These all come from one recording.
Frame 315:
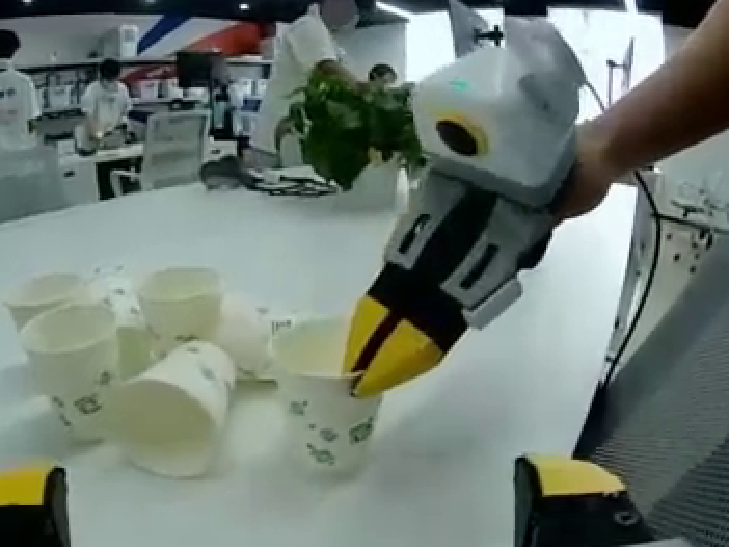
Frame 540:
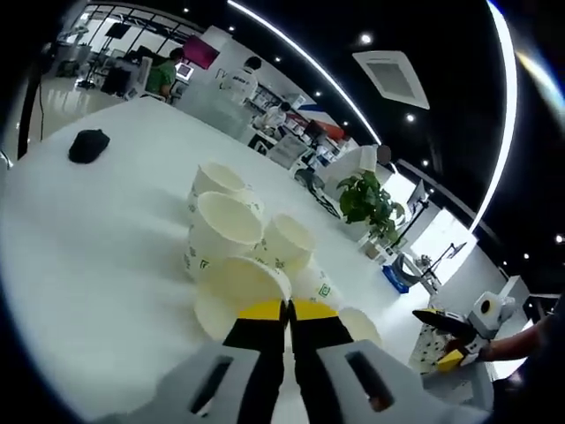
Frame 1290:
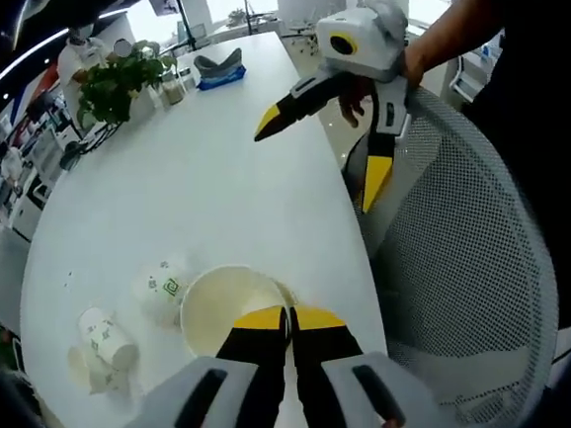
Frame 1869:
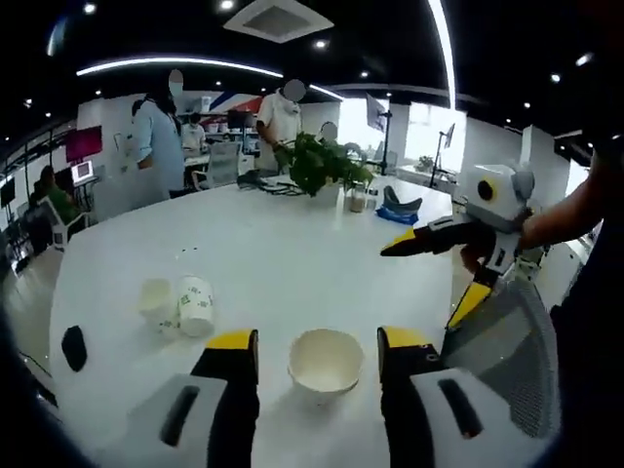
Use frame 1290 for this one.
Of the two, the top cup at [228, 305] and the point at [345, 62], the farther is the point at [345, 62].
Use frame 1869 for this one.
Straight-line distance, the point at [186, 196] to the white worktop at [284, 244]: 71.8 cm.
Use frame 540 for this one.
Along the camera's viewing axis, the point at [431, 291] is 225.6 cm out.
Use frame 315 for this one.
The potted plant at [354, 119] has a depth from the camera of 83.6 cm.
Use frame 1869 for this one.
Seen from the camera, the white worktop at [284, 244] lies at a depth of 56.3 cm.
